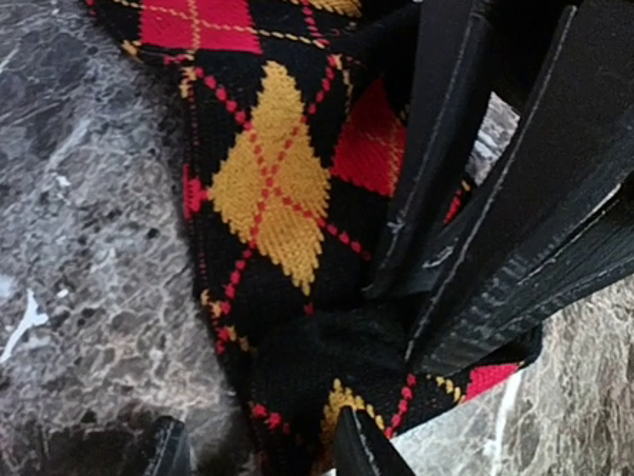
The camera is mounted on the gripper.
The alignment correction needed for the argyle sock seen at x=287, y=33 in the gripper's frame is 0.3 in right and 2.8 in up.
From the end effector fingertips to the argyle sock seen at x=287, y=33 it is 4.2 in.
